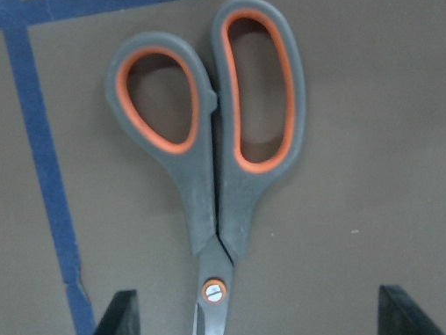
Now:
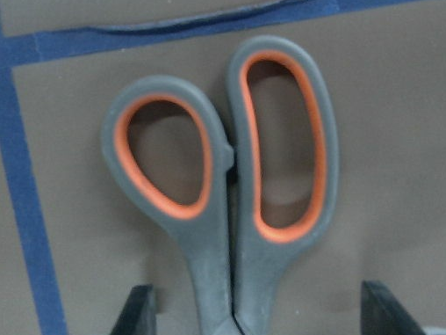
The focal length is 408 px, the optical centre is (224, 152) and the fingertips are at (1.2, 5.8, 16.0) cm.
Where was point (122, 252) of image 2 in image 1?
[124, 183]
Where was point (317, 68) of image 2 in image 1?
[288, 24]
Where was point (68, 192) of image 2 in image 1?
[77, 132]
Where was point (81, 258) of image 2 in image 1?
[89, 189]
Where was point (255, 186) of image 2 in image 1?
[235, 126]
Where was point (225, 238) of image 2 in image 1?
[210, 169]
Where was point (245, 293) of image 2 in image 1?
[227, 215]
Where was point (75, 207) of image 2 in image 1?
[84, 146]
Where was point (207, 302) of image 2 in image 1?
[195, 224]
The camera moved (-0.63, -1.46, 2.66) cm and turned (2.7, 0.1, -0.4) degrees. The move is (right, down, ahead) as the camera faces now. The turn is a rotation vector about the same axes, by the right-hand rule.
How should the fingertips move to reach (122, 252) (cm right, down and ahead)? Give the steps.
In image 1: (124, 183)
Lens distortion: small
With the camera's turn undone = (124, 183) rotated by (-2.7, -0.1, 0.4) degrees = (122, 202)
Shift in y = 202 - 252 = -50 px
Pixels from centre = 202 - 152 = 50 px
Depth = (focal length * move down - pixels from centre * move ahead) / shift = (408 * (-1.46) - 50 * 2.66) / (-50) = (-595.68 - 133) / (-50) = -728.68 / (-50) = 14.6 cm
Right of the camera = (x - centre x) * depth / focal length = (122 - 224) * 14.6 / 408 = -3.6 cm
Down from the camera = (y - centre y) * depth / focal length = (252 - 152) * 14.6 / 408 = 3.6 cm
From the fingertips = (right, down, depth) - fingertips = (-3.6, 3.6, 14.6) - (1.2, 5.8, 16.0) = (-4.8, -2.2, -1.4) cm
If I closed now, would that point be between the fingertips? no
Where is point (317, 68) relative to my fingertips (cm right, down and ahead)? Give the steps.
In image 1: (288, 24)
Lens distortion: small
With the camera's turn undone = (288, 24) rotated by (-2.7, -0.1, 0.4) degrees = (287, 45)
Shift in x = 287 - 317 = -30 px
Pixels from centre = 287 - 224 = 63 px
Depth = (focal length * move right - pixels from centre * move ahead) / shift = (408 * (-0.63) - 63 * 2.66) / (-30) = (-257.04 - 167.58) / (-30) = -424.62 / (-30) = 14.2 cm
Right of the camera = (x - centre x) * depth / focal length = (317 - 224) * 14.2 / 408 = 3.2 cm
Down from the camera = (y - centre y) * depth / focal length = (68 - 152) * 14.2 / 408 = -2.9 cm
From the fingertips = (right, down, depth) - fingertips = (3.2, -2.9, 14.2) - (1.2, 5.8, 16.0) = (2.0, -8.7, -1.8) cm
If I closed now, would that point be between the fingertips? no
